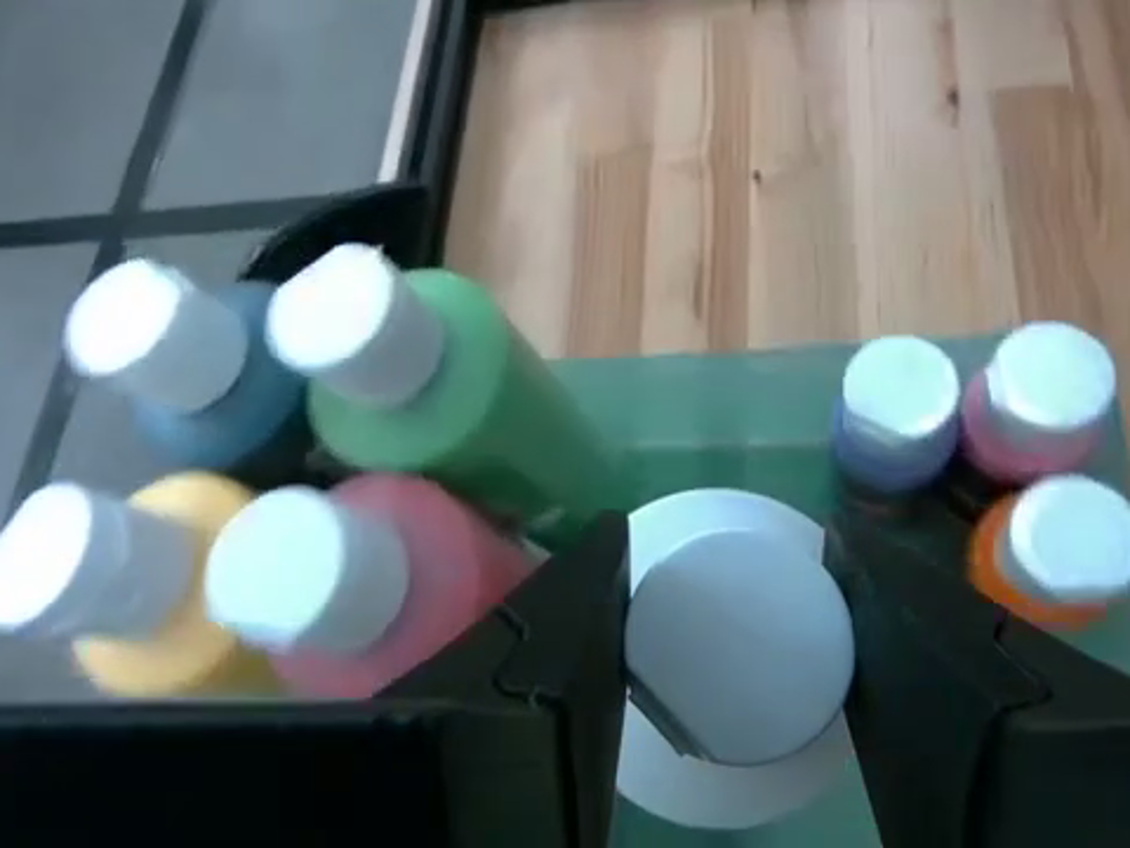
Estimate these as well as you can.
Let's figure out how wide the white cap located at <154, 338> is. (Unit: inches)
1.5 in
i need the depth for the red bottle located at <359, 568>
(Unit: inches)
5.3 in
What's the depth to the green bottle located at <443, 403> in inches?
6.7 in
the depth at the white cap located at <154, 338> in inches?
6.4 in
